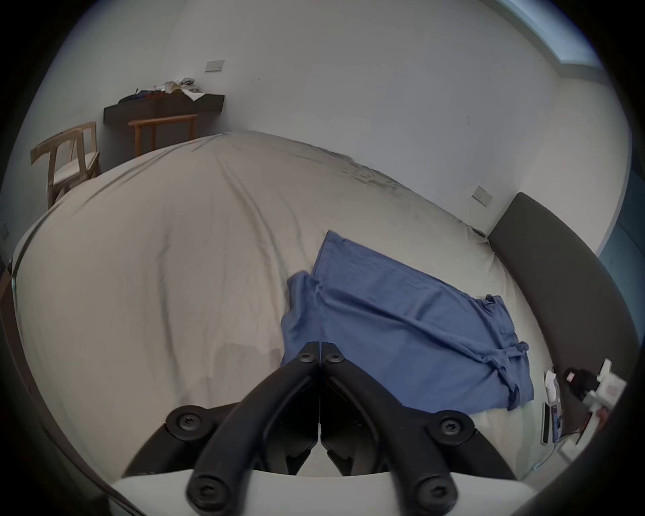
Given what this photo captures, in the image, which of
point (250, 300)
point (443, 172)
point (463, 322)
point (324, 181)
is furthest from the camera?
point (443, 172)

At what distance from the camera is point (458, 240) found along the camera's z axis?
0.771m

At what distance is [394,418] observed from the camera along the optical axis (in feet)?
0.146

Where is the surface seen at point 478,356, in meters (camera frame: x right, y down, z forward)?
(0.317, 0.199, 0.271)

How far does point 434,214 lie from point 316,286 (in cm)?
93.8

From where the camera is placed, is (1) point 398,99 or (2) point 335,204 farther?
(1) point 398,99

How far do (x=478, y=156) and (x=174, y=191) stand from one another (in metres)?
1.582

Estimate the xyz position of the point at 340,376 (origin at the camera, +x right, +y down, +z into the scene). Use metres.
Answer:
(0.007, 0.050, 0.072)

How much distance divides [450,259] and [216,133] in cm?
170.7

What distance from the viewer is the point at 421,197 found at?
3.641 ft

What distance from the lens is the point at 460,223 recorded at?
1.081 meters

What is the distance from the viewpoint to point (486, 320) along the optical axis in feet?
1.192

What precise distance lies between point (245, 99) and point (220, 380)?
5.054ft

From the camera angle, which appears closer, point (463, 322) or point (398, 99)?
point (463, 322)

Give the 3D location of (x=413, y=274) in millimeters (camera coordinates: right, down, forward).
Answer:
(206, 35, 406)

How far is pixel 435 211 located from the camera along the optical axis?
993 mm

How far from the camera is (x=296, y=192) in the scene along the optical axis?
0.511 meters

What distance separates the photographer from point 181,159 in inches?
18.95

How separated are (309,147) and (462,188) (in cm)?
107.3

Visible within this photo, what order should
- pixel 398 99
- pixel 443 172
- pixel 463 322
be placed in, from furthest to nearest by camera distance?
pixel 443 172, pixel 398 99, pixel 463 322

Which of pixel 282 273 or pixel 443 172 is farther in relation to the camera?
pixel 443 172

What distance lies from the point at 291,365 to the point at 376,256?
13.99 inches

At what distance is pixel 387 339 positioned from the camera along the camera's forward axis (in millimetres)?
257
